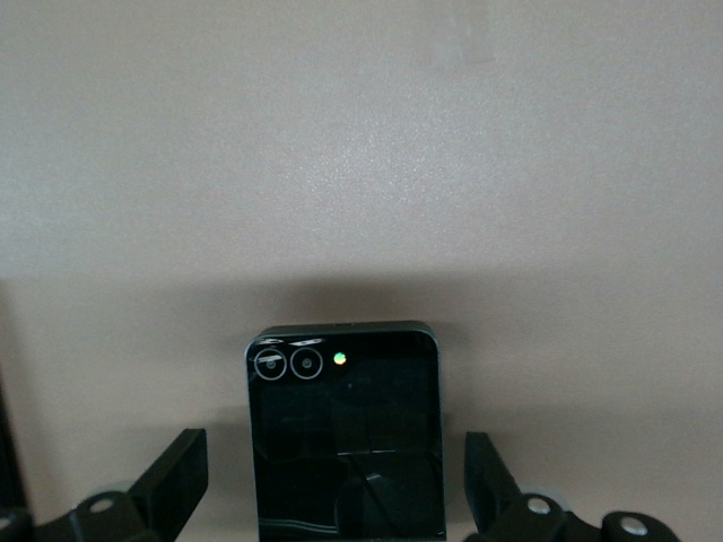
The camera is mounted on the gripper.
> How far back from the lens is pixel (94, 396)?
I'd say 17.8cm.
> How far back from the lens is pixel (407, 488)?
I'd say 15.8cm.
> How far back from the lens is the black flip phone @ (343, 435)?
I'd say 15.6cm.
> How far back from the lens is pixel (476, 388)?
I'd say 17.3cm.
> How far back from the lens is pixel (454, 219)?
I'd say 16.7cm.
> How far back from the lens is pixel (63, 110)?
I'd say 16.7cm.
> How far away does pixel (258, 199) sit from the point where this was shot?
It's about 16.8cm away.
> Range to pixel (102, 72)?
The camera is 16.5cm from pixel (102, 72).
